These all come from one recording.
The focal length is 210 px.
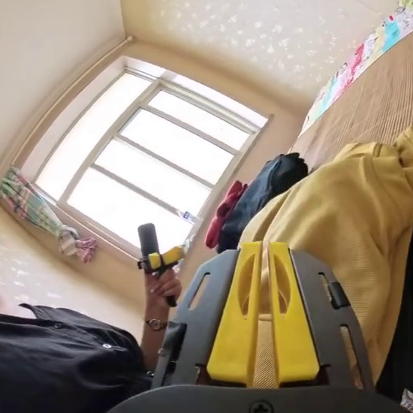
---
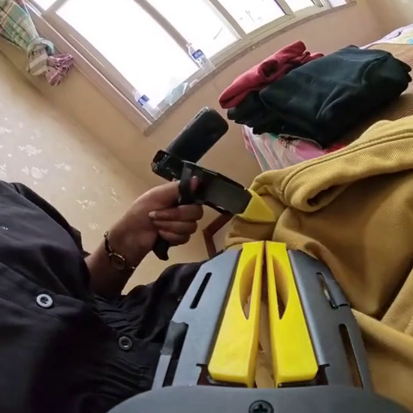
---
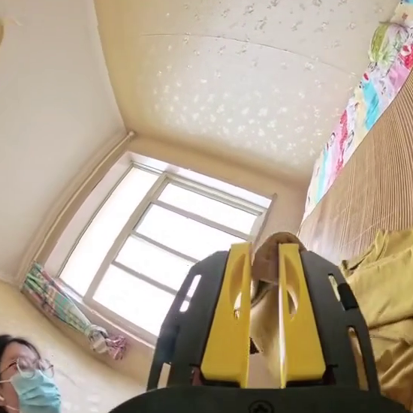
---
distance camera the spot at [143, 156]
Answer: Roughly 2.53 m from the viewpoint.
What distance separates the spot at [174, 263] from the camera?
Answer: The depth is 1.99 m.
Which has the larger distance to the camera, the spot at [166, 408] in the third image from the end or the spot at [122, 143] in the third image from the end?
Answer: The spot at [122, 143] in the third image from the end is more distant.
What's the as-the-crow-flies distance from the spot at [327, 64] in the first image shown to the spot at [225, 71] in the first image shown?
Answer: I'd say 1.02 m.
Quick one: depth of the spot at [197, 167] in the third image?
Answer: 2.33 m or so.
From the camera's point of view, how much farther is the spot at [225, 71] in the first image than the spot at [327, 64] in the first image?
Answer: by 0.68 m
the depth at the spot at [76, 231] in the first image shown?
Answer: Maybe 1.55 m.
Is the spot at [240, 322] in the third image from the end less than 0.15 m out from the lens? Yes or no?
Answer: yes
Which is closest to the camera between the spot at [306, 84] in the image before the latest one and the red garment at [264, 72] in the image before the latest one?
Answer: Pretty sure it's the spot at [306, 84] in the image before the latest one.
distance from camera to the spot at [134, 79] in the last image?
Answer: That's 1.99 m.
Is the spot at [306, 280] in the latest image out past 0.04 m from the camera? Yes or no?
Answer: yes
